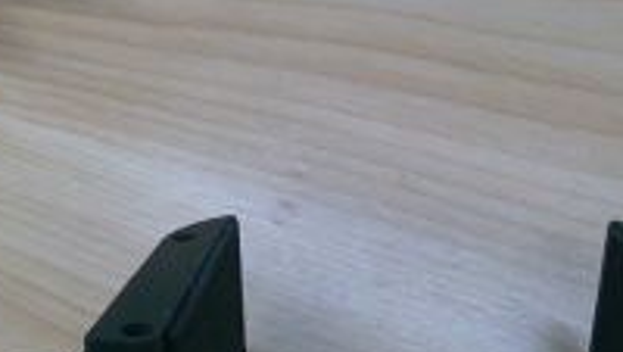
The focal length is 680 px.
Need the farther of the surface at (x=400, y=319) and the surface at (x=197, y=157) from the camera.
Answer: surface at (x=197, y=157)
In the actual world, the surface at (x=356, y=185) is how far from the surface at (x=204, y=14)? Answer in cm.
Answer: 5.7
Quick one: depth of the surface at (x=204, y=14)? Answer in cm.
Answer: 15.6
